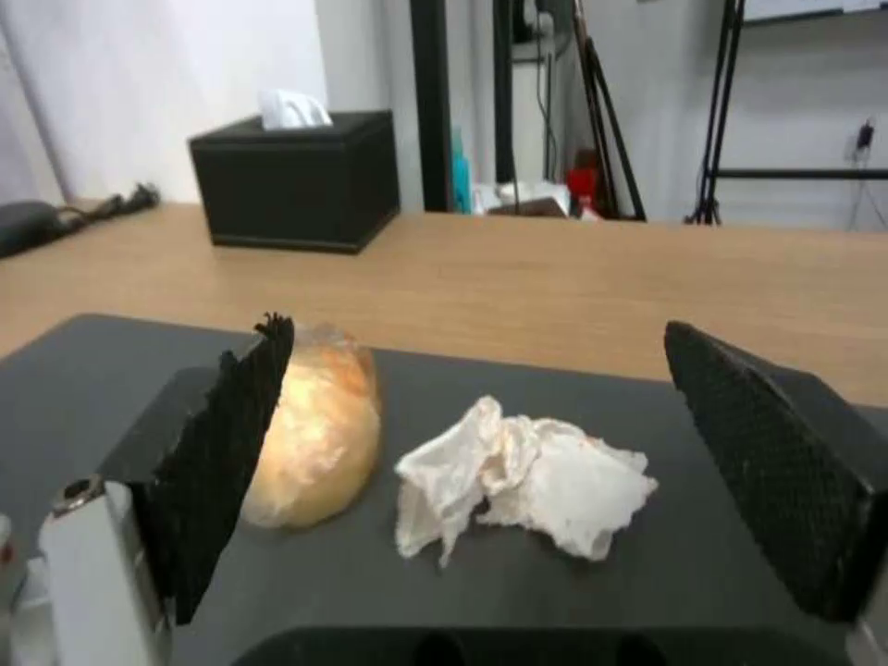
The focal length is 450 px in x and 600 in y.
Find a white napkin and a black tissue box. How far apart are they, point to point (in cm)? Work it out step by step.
White napkin: pixel (550, 479), depth: about 21.4 cm
Black tissue box: pixel (315, 188), depth: about 48.3 cm
Offset across the image: about 25.3 cm
Depth offset = 48.3 - 21.4 = 26.9 cm
Straight-line distance = sqrt(offset across the image^2 + depth offset^2) = sqrt(25.3^2 + 26.9^2) = 36.9 cm
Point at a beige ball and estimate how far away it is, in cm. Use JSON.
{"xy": [319, 454], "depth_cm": 22.4}
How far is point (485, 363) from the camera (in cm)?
31.4
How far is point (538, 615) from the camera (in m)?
0.183
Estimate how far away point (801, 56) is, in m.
2.081
